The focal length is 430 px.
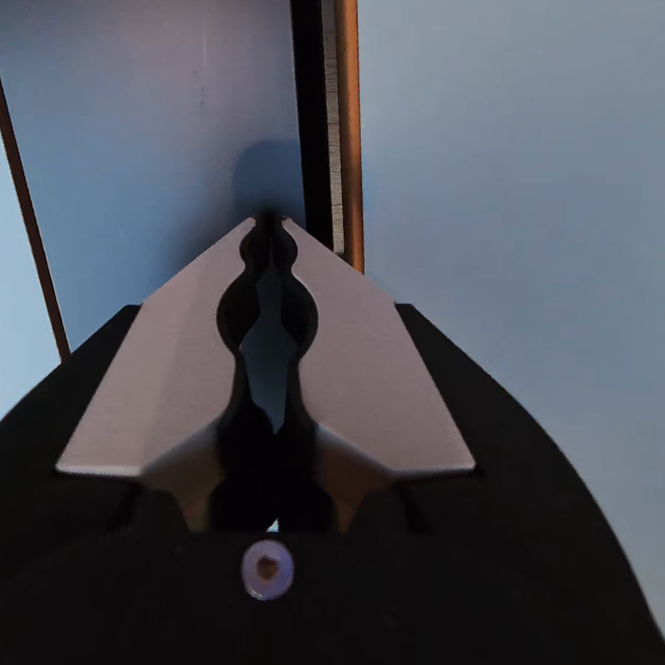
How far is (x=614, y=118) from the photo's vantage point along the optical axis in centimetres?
15.4

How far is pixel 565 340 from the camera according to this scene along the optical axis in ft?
0.626

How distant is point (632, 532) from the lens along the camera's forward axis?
0.808 feet

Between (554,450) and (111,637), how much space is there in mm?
65

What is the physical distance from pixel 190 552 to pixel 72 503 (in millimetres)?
20

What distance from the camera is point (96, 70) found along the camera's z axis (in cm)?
11.5

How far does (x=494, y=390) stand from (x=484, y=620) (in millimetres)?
39

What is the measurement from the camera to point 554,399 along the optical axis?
203mm

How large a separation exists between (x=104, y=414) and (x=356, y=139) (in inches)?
4.53

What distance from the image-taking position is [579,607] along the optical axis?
6.0cm

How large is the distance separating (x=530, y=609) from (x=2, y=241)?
0.165m

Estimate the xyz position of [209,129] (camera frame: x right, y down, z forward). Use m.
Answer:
(-0.041, -0.067, 0.129)

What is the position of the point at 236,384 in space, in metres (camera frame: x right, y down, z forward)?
(-0.018, 0.009, 0.078)

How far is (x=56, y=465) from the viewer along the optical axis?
63 mm

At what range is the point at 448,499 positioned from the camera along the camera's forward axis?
68mm

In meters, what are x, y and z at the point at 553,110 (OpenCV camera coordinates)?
(0.074, -0.077, 0.149)

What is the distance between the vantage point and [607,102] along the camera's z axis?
5.96 inches
